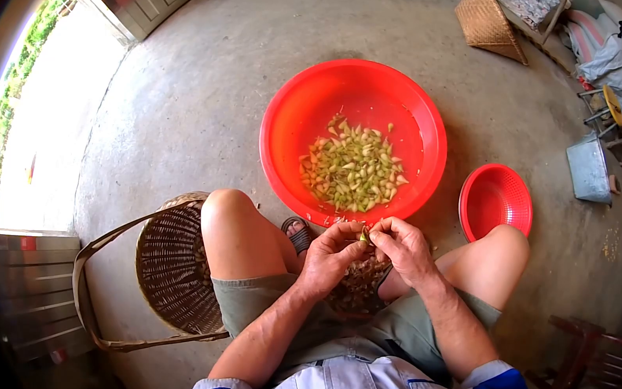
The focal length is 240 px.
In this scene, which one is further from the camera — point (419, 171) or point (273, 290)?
point (419, 171)

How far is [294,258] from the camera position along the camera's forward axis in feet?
1.61

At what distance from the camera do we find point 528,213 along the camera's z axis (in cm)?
63.3

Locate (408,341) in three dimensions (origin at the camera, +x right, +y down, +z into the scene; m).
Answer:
(0.169, 0.268, 0.354)

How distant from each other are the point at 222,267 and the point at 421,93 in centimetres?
75.7

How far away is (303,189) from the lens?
31.63 inches

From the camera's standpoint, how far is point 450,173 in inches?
31.68

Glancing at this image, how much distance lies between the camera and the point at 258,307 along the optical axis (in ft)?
1.18

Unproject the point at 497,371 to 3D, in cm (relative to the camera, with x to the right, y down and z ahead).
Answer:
(26.9, 26.7, 20.4)

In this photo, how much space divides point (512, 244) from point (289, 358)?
17.65 inches

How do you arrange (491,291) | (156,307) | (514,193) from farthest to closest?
(514,193) → (156,307) → (491,291)

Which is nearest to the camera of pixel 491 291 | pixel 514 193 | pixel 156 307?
pixel 491 291

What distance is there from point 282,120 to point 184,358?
1116 mm

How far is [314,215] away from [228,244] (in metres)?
0.34

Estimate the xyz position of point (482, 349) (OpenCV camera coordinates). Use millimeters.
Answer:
(255, 237, 242)

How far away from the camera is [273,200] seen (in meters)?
0.85

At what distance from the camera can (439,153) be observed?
2.201 ft

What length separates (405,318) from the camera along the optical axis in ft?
1.31

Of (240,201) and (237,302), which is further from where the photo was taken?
(240,201)

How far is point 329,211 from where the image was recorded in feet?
2.50

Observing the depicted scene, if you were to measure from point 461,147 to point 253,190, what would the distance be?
2.684 ft

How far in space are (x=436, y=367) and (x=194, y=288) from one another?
81.9cm
